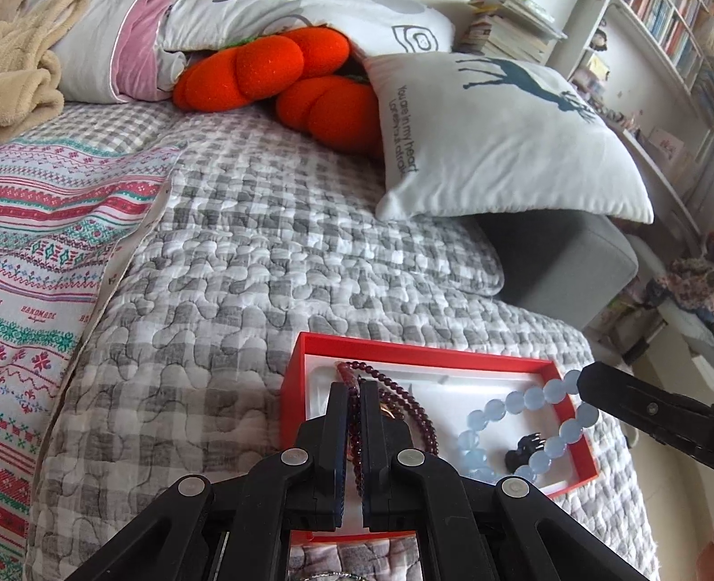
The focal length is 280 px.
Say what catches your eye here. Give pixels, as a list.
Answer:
- dark red bead strand (354, 404)

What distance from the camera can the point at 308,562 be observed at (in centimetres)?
11.9

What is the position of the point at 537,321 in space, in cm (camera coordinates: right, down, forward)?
(21.8, 3.7, 35.5)

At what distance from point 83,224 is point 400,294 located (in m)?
0.321

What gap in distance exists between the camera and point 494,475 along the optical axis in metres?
0.145

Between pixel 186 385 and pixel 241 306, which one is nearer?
pixel 186 385

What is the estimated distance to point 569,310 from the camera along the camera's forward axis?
41.6cm

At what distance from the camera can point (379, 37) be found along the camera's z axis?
1.770ft

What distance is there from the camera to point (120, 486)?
10.9cm

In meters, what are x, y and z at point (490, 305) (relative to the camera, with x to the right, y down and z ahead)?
(0.144, 0.016, 0.337)

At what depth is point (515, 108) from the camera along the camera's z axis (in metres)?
0.346

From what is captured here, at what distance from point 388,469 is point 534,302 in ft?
1.324

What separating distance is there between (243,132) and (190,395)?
0.464 metres

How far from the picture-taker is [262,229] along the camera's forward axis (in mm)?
316

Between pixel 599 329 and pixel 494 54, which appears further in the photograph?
pixel 599 329

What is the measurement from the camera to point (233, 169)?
0.372 m

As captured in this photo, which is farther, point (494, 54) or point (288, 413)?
point (494, 54)

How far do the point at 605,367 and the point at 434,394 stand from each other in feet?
0.314
